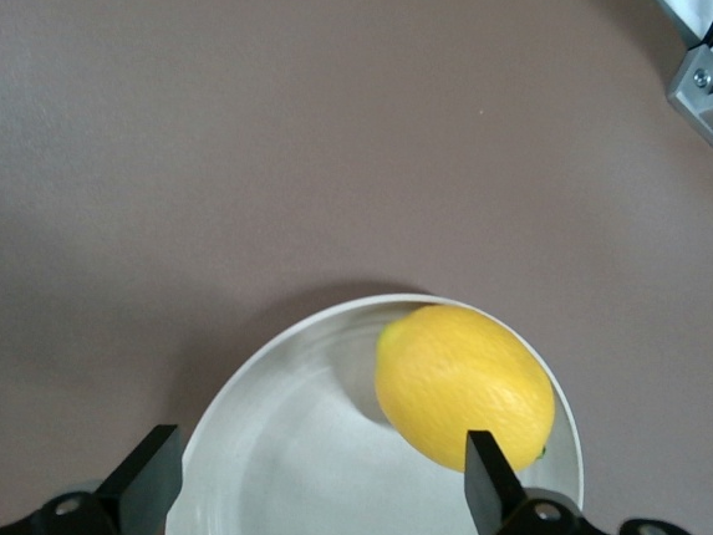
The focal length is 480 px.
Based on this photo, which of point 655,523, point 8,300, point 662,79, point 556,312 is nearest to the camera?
point 655,523

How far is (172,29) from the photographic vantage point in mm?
207

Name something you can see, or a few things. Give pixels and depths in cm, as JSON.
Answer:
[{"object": "lemon", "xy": [463, 387], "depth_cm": 18.0}]

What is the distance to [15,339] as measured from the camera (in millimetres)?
190

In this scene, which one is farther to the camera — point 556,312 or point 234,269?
point 556,312

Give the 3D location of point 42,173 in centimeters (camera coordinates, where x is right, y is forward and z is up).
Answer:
(-12.7, 19.3, 3.8)

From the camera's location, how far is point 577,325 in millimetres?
268

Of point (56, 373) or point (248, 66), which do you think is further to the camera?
point (248, 66)

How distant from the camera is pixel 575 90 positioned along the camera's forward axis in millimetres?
267

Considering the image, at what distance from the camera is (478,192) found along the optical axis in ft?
0.82

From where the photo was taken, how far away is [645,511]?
0.28 m

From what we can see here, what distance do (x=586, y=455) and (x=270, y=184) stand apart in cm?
22.8

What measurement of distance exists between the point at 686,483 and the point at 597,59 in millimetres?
259

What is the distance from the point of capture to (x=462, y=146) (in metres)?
0.25

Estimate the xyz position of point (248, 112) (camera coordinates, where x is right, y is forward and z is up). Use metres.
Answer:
(-0.049, 0.217, 0.070)

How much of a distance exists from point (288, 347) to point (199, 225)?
0.216 feet

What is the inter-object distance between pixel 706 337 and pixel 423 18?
0.25 meters

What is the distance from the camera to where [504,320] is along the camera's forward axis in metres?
0.26
